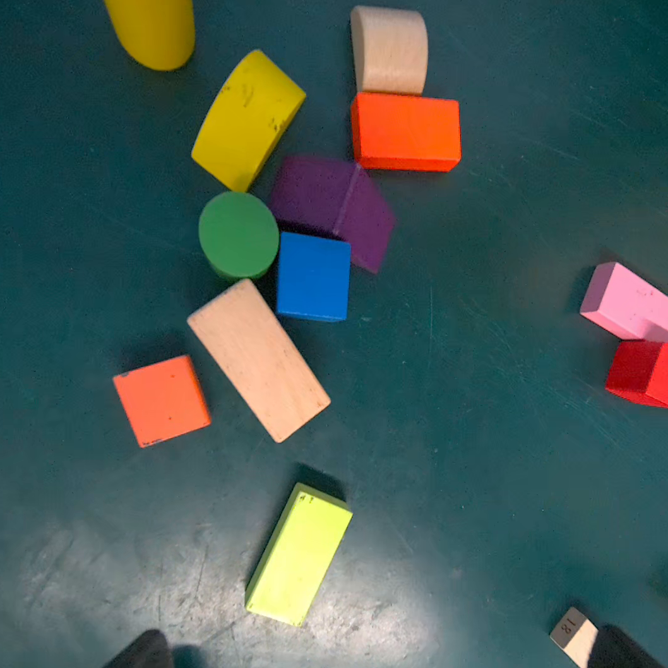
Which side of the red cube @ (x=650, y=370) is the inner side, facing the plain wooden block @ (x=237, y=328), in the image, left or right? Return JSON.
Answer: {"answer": "left"}
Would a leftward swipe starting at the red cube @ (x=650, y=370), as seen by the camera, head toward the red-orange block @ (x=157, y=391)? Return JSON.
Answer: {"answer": "yes"}
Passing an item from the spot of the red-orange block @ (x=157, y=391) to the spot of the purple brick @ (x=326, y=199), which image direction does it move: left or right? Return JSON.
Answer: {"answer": "right"}
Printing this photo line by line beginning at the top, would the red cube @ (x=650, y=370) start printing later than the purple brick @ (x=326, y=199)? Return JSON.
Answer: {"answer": "yes"}
